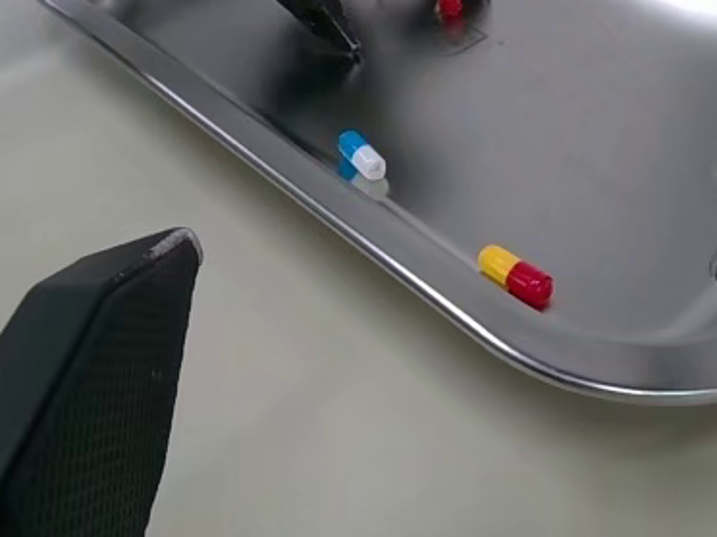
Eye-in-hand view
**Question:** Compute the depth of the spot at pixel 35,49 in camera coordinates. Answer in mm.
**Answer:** 301 mm.

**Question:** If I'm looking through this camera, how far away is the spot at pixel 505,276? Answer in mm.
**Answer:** 179 mm.

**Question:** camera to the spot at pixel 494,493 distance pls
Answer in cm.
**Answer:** 15.1 cm.

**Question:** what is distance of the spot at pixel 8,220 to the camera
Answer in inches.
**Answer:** 9.1 in.

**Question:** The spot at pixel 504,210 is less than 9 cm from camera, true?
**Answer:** No.

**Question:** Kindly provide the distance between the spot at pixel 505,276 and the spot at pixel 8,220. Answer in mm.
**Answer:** 150 mm.

